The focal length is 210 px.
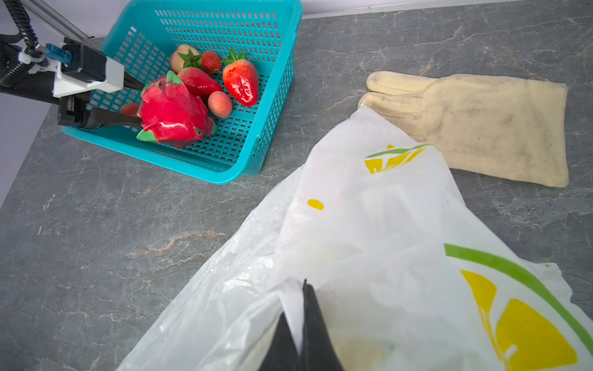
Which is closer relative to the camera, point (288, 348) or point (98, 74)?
point (288, 348)

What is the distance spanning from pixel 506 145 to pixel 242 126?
38.3 cm

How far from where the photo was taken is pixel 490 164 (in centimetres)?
26.4

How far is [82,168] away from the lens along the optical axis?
45.1 centimetres

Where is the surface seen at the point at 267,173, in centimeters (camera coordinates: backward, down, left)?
(-34.0, -0.7, 5.3)

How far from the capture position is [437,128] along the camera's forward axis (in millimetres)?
288

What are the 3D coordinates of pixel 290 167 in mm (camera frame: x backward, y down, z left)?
(-333, -17, 14)

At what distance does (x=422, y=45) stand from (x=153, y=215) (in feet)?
1.747

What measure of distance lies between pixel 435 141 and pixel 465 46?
6.33 inches

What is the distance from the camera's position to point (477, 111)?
11.06 inches

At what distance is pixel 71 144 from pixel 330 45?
0.614 m

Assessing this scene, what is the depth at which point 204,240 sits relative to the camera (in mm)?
336

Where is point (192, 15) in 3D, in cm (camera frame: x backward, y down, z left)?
(-35.9, -26.3, 18.6)

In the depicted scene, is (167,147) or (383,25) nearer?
(383,25)

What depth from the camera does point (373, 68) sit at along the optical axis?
34.5cm

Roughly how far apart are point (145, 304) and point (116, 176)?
0.247 m

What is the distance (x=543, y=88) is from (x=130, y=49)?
652 mm

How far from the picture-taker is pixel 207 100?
385 mm

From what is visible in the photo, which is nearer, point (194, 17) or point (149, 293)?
point (149, 293)

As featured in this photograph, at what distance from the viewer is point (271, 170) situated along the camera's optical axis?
0.340 meters

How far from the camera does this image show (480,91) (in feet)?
0.933

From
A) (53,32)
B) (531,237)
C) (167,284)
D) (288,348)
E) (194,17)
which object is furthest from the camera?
(53,32)

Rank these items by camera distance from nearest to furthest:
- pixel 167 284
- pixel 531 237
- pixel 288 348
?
pixel 288 348 → pixel 531 237 → pixel 167 284
